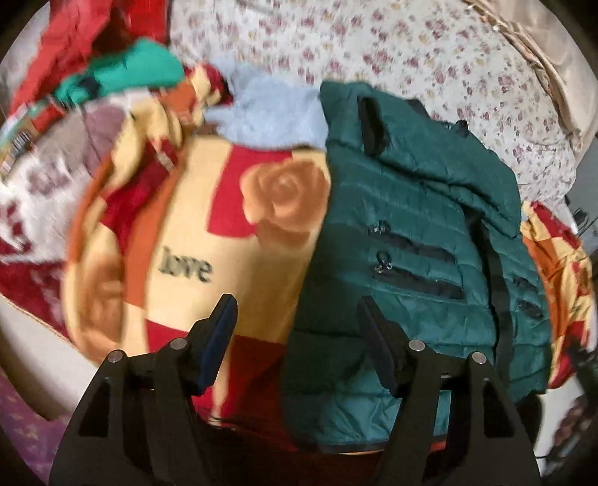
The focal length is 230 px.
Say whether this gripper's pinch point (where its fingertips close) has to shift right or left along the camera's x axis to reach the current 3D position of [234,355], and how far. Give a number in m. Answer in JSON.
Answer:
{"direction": "left", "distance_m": 0.047}

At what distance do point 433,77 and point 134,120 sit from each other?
589 millimetres

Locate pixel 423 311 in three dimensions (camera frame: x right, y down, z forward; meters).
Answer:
(0.104, 0.055, 0.162)

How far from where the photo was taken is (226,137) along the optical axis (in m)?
0.300

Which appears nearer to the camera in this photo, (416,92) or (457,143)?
(457,143)

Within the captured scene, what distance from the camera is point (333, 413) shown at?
12.3cm

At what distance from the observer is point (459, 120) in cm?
36.9

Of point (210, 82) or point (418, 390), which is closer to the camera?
point (418, 390)

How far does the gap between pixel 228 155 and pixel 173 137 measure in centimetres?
8.0

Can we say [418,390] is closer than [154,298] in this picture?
Yes

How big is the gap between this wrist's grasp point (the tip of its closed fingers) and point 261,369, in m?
0.070

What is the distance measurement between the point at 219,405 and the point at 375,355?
148 mm

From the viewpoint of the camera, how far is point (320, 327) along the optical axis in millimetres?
147

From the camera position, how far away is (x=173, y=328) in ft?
0.524

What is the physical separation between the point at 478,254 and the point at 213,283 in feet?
0.977

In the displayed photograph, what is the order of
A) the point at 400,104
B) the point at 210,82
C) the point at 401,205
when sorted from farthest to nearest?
the point at 210,82 → the point at 400,104 → the point at 401,205

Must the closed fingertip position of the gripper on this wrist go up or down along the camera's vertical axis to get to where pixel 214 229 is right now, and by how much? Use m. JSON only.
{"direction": "up", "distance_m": 0.049}

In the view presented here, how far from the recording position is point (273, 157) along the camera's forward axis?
293 mm

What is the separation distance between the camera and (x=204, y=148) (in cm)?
28.9

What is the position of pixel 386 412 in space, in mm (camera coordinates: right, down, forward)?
(65, 120, 124)

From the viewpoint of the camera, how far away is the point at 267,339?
166 millimetres

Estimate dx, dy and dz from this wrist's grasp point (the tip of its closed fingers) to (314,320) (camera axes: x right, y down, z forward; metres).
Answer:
(0.013, 0.016, 0.019)

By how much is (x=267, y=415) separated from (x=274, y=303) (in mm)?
96

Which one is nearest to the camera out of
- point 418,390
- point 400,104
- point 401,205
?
point 418,390

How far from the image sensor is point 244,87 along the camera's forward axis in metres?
0.348

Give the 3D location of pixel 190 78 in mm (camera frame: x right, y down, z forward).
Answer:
(-187, -293, 296)

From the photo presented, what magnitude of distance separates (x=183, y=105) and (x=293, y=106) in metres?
0.189
